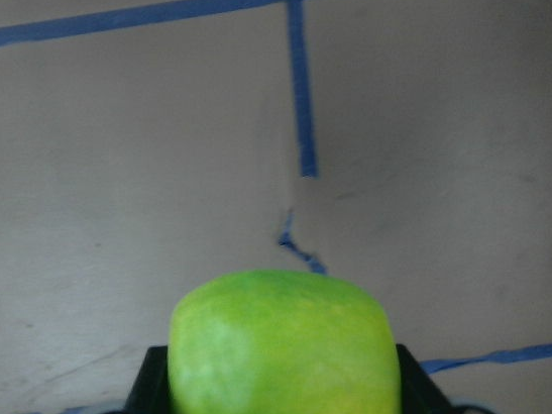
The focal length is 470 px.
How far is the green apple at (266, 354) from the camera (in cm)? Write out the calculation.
True size: about 6.7 cm
Opposite edges: (169, 354), (396, 354)
Size in pixels = 396 - 169 = 227 px
Distance from the camera = focal length * true size / size in pixels = 470 * 6.7 / 227 = 13.9 cm
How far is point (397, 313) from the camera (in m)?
0.294
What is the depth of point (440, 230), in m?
0.285
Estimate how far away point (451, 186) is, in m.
0.280
